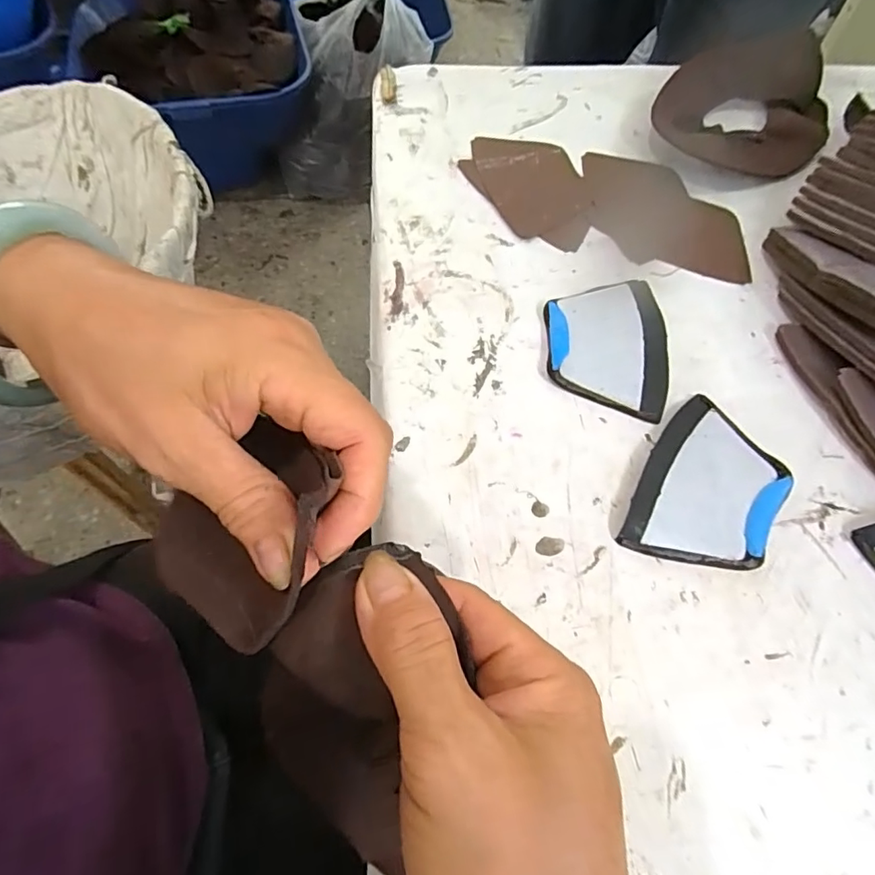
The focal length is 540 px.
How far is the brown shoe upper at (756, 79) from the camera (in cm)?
44.0
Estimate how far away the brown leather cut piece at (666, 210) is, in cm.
40.8
